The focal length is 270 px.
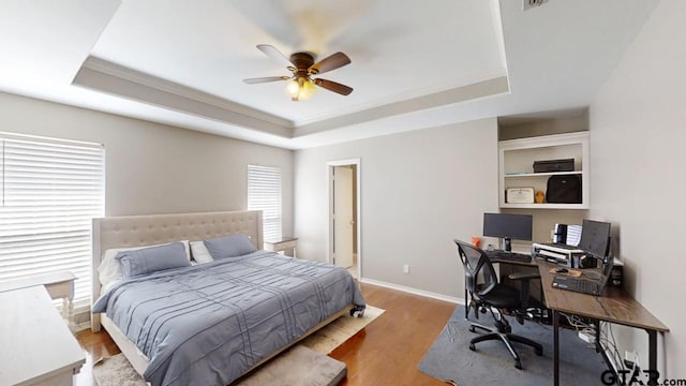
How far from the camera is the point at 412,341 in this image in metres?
2.69

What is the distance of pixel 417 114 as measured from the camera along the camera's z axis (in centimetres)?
330

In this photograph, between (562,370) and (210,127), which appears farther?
(210,127)

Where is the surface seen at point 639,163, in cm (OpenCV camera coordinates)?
(189, -19, 171)

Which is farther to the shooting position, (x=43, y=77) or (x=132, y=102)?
(x=132, y=102)

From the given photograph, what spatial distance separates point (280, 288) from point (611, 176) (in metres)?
3.02

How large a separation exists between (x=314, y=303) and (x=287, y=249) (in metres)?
2.40

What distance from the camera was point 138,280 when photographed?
2.67 m

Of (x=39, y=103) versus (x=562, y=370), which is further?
(x=39, y=103)

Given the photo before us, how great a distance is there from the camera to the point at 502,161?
11.1 feet

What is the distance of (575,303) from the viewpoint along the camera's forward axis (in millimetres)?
1716

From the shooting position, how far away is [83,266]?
9.79 ft

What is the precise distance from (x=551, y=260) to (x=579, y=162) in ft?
4.30

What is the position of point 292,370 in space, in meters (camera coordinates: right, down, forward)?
(-0.41, 1.43, 2.16)

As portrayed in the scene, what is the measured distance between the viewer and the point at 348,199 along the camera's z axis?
5.61 meters

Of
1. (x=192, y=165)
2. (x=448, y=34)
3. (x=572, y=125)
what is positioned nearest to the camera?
(x=448, y=34)

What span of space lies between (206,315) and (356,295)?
5.54 feet

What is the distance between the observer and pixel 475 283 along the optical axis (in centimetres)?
250

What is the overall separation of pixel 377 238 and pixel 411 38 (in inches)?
118

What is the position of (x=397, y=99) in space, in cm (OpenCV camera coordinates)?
(68, -118, 338)

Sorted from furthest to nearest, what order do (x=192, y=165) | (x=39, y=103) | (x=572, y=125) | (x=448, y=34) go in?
(x=192, y=165), (x=572, y=125), (x=39, y=103), (x=448, y=34)

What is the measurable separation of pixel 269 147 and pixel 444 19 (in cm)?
379

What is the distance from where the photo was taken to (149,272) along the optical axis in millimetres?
2883
